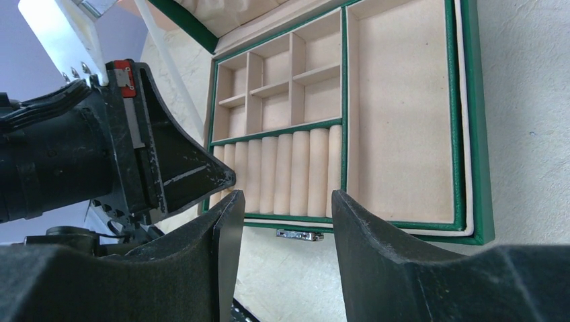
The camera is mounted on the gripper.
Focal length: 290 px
Would lining up on the green jewelry box seen at 347,88 mean heading right?
Answer: Yep
How far forward, along the gripper's axis, is the green jewelry box seen at 347,88 from the tips of the jaws? Measure in centimeters.
Answer: 8.0
